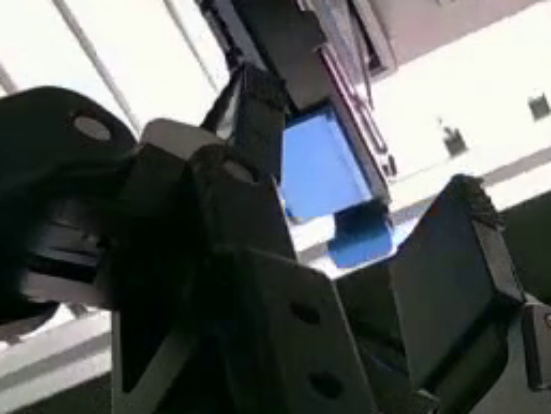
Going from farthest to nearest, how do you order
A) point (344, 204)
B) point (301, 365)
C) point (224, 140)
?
point (344, 204), point (224, 140), point (301, 365)

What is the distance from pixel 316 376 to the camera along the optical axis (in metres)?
0.084

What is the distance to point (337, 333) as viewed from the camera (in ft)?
0.298

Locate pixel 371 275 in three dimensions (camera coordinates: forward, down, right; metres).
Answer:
(1.410, 0.114, 0.161)

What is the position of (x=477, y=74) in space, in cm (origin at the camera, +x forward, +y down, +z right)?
(36.4, -5.7, 8.7)

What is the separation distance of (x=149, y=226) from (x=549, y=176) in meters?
0.310

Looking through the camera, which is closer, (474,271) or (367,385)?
(367,385)

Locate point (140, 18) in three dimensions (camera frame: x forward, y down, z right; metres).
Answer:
(0.349, -0.077, -0.055)

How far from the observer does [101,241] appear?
110 mm

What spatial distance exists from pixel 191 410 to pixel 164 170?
4.3 centimetres

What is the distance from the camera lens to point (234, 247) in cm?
9.9

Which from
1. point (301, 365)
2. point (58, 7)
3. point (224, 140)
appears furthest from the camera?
point (58, 7)

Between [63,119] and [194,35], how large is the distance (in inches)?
9.91

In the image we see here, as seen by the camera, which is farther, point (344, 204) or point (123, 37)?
point (123, 37)

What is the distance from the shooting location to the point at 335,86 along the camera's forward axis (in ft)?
0.651

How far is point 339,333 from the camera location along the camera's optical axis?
3.58 inches

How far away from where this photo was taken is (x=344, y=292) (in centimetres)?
142.8

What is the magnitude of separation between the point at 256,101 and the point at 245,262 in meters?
0.059

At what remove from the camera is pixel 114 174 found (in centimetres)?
10.8

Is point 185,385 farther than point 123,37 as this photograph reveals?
No

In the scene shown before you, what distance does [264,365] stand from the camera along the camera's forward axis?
0.081 meters

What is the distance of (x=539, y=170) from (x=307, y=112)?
0.217 meters

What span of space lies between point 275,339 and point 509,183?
32.4 cm
